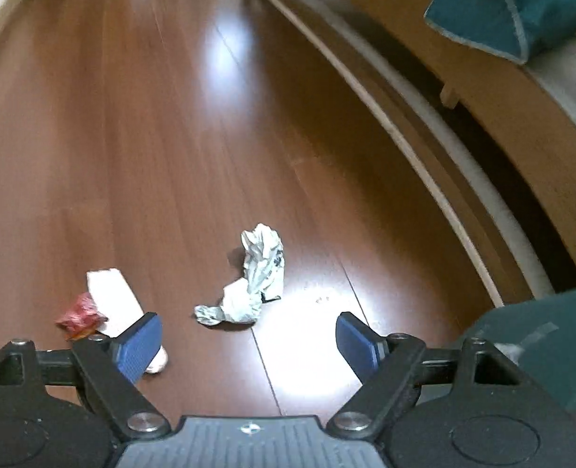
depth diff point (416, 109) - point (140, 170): 12.9 cm
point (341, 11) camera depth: 76.1 cm
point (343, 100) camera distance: 64.4 cm
